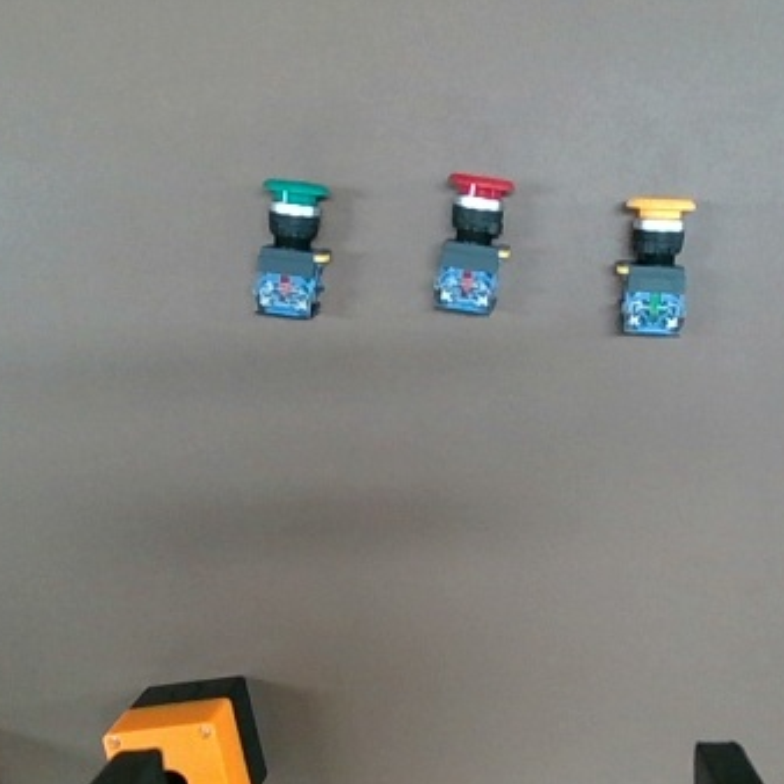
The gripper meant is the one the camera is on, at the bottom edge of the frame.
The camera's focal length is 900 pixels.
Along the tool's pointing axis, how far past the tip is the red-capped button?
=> The forward offset of the red-capped button from the gripper's fingertips along the gripper's pointing direction is 14.1 in.
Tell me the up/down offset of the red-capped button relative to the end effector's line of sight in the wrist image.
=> In the eye-in-hand camera, the up/down gap between the gripper's aim and the red-capped button is 6.3 in up.
